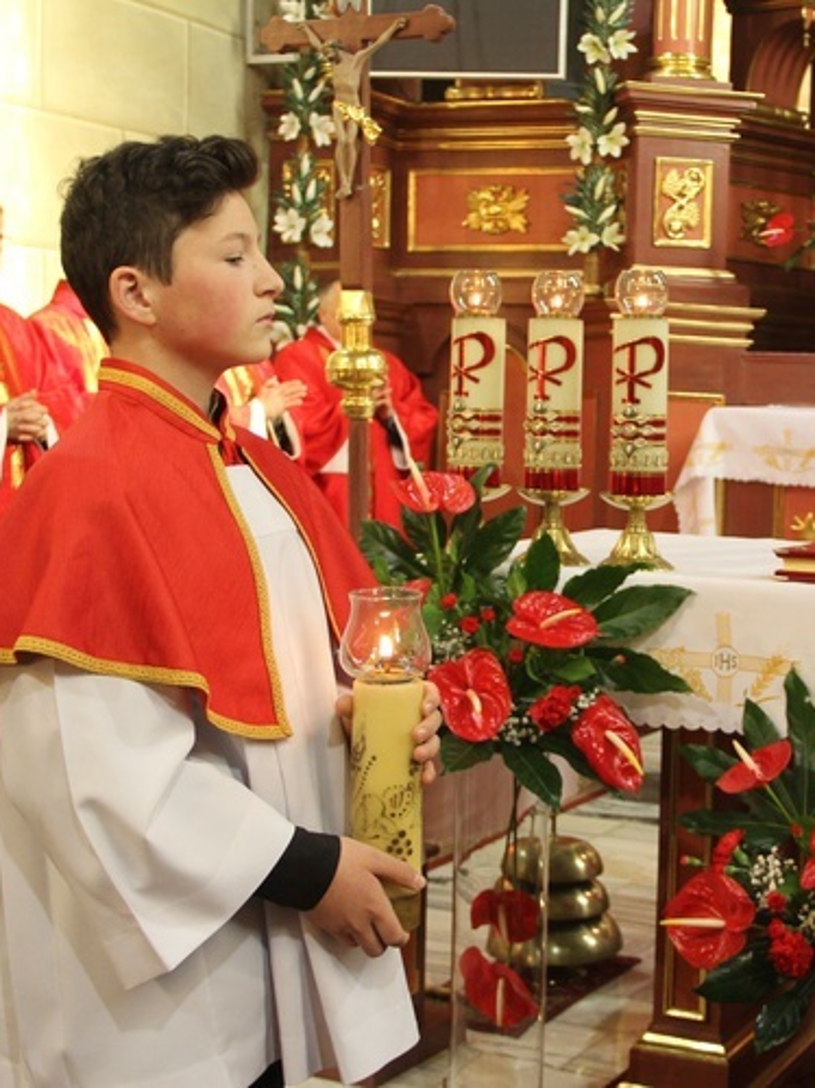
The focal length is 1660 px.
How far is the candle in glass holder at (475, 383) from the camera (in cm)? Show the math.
Edge pixels: (478, 269), (473, 472)
Real span ~ 37.5 cm
Apparent span = sqrt((478 - 473)**2 + (472 - 269)**2) = 203 px
Depth = focal length * real span / apparent span = 1660 * 37.5 / 203 = 306.7 cm
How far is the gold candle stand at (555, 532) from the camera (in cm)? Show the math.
Edge pixels: (562, 489), (562, 564)
Real span ~ 14.1 cm
Apparent span = 564 - 489 = 75 px
Depth = focal length * real span / apparent span = 1660 * 14.1 / 75 = 312.1 cm
